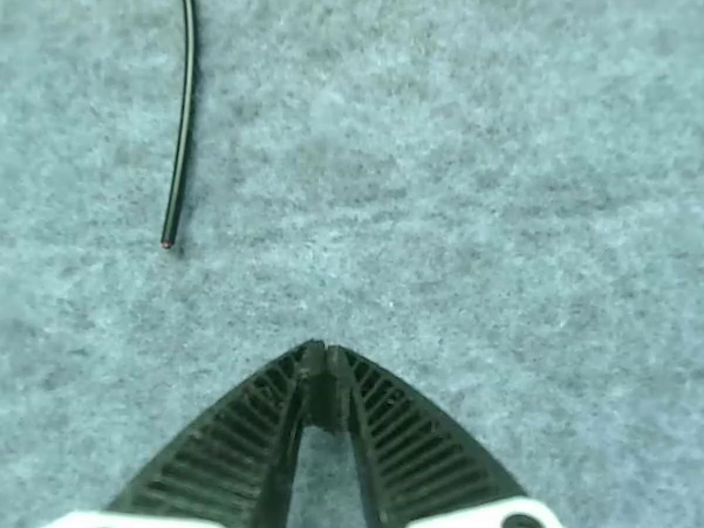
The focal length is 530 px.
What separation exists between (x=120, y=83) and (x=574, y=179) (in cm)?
11.9

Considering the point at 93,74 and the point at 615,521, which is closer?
the point at 615,521

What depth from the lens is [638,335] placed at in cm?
12.3

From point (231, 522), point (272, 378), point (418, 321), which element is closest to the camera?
point (231, 522)

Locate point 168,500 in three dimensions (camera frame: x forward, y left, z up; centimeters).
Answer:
(8.0, 2.7, -3.5)

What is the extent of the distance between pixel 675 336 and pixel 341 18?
4.51 inches

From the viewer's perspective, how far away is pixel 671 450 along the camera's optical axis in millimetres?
120

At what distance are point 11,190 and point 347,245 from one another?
0.290 feet

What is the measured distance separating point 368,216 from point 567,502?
81 mm

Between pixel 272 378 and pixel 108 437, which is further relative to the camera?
pixel 108 437

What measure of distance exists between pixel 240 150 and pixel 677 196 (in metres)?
0.11

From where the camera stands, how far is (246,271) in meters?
0.13

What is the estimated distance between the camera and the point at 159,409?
0.13m

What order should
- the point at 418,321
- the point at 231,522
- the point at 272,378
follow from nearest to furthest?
the point at 231,522 < the point at 272,378 < the point at 418,321

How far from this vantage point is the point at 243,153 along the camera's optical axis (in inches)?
5.35

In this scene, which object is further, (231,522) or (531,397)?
(531,397)

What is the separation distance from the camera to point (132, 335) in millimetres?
132

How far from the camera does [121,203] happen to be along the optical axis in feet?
0.45

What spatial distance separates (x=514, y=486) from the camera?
0.08 meters

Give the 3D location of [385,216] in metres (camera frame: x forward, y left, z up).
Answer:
(0.131, -0.008, 0.012)

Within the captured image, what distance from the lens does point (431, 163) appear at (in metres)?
0.13

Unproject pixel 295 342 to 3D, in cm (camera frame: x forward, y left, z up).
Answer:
(12.9, 1.4, -1.9)

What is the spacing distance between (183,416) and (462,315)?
0.07 m
